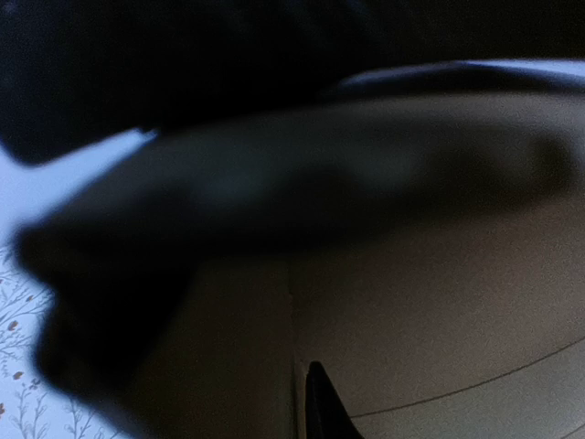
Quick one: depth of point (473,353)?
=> 15.7 centimetres
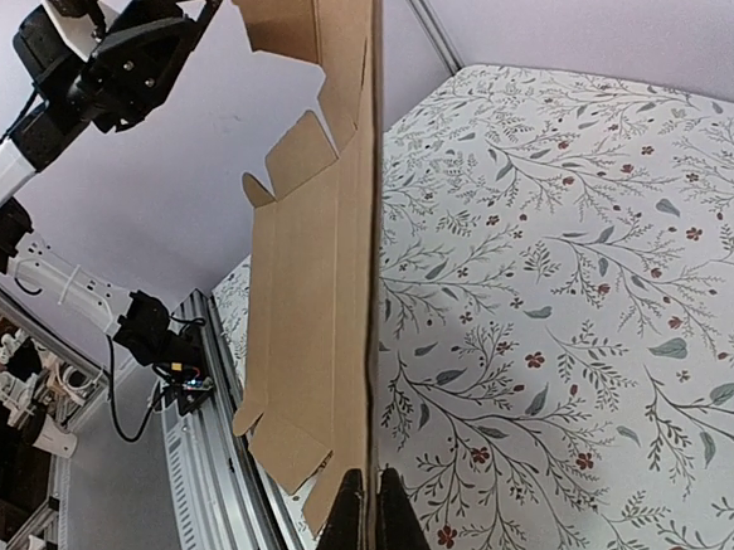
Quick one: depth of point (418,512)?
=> 31.4 centimetres
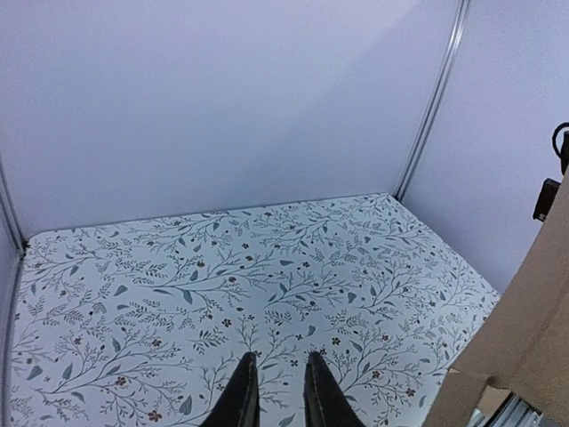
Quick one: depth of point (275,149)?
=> 73.8 centimetres
